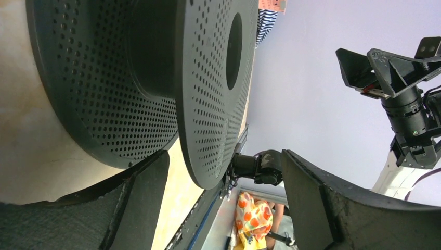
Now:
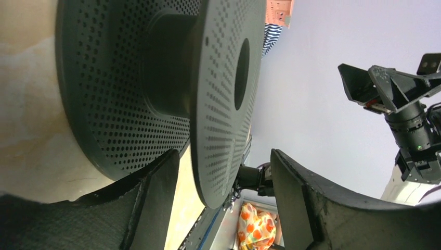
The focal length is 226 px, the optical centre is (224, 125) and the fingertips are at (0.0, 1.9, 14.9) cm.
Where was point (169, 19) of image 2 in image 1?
out of view
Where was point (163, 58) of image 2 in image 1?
[150, 33]
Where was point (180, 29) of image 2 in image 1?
[167, 3]
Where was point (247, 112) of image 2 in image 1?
[241, 94]
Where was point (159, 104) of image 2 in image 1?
[149, 85]
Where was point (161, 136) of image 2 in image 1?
[153, 119]
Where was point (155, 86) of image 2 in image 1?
[143, 64]
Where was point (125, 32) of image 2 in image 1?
[107, 3]
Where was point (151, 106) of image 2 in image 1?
[140, 86]
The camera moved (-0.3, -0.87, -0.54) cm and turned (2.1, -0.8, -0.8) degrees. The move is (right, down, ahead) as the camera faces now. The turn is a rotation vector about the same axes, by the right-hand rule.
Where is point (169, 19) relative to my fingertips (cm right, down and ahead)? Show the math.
In image 1: out of view, so can't triangulate
Estimated depth ≈ 16.1 cm
Right of the camera = (x - centre x) * depth / focal length = (169 - 224) * 16.1 / 226 = -3.9 cm
Down from the camera = (y - centre y) * depth / focal length = (19 - 125) * 16.1 / 226 = -7.6 cm
Offset = (right, down, depth) - fingertips = (-3.9, -7.6, 16.1) - (0.0, 1.9, 14.9) = (-3.9, -9.5, 1.2) cm
Is that point where the fingertips would close? no
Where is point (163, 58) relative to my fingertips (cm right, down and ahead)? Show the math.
In image 1: (150, 33)
Lens distortion: small
Corrected for the turn = (150, 33) rotated by (-2.1, 0.8, 0.8) degrees = (156, 42)
Parallax in y = 42 - 58 = -16 px
Pixels from centre = 42 - 125 = -83 px
Depth = (focal length * move down - pixels from centre * move ahead) / parallax = (226 * (-0.87) - (-83) * (-0.54)) / (-16) = (-196.62 - 44.82) / (-16) = -241.44 / (-16) = 15.1 cm
Right of the camera = (x - centre x) * depth / focal length = (163 - 224) * 15.1 / 226 = -4.1 cm
Down from the camera = (y - centre y) * depth / focal length = (58 - 125) * 15.1 / 226 = -4.5 cm
Offset = (right, down, depth) - fingertips = (-4.1, -4.5, 15.1) - (0.0, 1.9, 14.9) = (-4.1, -6.4, 0.2) cm
Is that point where the fingertips would close? no
